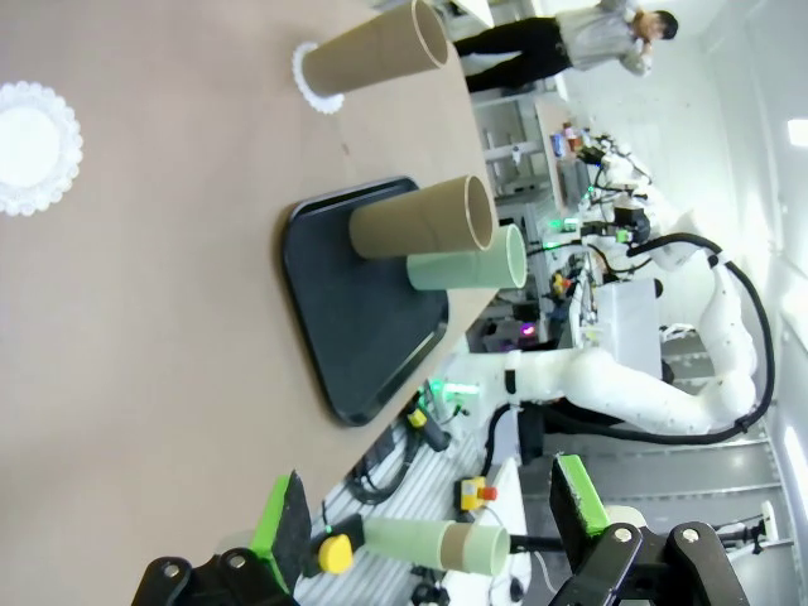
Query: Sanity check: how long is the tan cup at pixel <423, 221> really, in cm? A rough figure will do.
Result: Approx. 17 cm.
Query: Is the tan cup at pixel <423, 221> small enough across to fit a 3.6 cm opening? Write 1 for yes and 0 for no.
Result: 0
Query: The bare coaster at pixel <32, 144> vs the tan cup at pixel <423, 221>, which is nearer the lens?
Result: The bare coaster.
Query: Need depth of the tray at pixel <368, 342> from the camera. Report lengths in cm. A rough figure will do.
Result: Approx. 57 cm.
